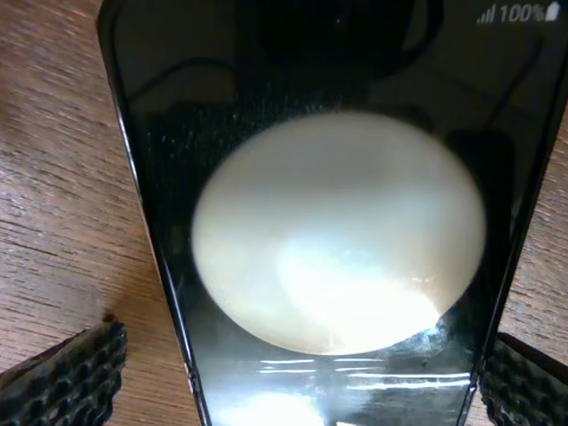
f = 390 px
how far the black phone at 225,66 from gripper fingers Estimated at 6.7 centimetres.
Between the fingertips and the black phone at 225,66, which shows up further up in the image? In the image, the black phone at 225,66 appears further up.
